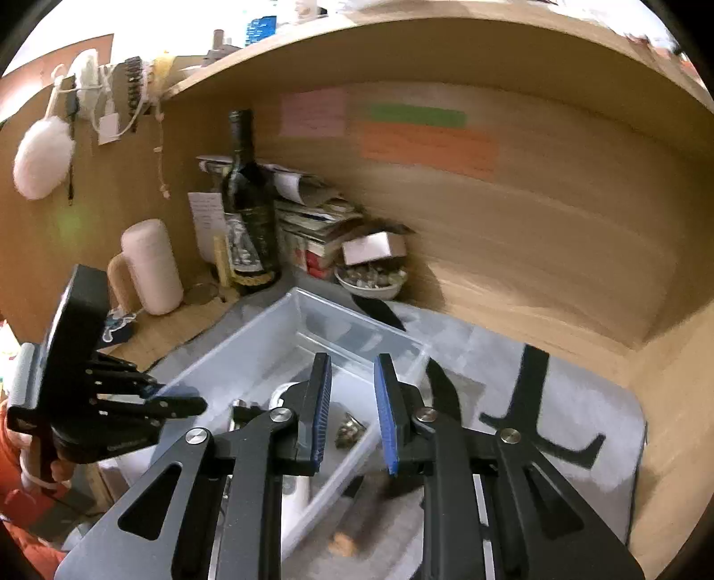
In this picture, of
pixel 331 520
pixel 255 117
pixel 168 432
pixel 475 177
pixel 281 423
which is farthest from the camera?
pixel 255 117

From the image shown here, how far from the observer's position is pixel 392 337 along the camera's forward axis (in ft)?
0.84

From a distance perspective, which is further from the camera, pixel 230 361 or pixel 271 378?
pixel 271 378

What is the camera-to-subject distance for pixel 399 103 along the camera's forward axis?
1.048ft

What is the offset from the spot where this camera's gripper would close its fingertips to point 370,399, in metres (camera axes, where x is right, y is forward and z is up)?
(0.019, 0.145, -0.072)

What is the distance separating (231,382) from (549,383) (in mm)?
373

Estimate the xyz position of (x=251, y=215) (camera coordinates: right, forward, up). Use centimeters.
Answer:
(-12.6, 32.5, 10.3)

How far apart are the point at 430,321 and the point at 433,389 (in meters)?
0.11

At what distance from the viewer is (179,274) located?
0.45 meters

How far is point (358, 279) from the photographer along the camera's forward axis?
38.8cm

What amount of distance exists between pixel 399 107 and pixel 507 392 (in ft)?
1.32

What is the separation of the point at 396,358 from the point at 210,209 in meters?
0.39

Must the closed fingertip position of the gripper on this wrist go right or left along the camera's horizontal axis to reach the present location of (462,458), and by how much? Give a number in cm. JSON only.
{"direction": "right", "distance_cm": 2.6}

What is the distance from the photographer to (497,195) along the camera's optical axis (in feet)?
1.03

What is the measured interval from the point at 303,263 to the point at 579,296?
42.2 centimetres

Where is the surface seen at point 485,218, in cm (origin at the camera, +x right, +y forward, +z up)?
(18.6, 33.9, 10.8)

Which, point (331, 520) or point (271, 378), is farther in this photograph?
point (271, 378)

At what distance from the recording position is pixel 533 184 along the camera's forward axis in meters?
0.28

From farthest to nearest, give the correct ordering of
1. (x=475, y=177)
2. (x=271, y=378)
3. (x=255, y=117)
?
(x=255, y=117), (x=475, y=177), (x=271, y=378)

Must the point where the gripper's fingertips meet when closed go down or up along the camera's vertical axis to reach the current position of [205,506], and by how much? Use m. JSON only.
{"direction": "down", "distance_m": 0.017}

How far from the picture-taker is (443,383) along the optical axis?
0.955 feet

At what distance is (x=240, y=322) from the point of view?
36.8 cm

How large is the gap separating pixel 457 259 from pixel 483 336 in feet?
0.40

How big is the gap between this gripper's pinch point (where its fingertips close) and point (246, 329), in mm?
163

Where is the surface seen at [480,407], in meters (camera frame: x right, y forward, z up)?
(0.142, 0.260, -0.121)

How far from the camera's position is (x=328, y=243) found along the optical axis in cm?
39.1

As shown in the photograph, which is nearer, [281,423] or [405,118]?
[281,423]
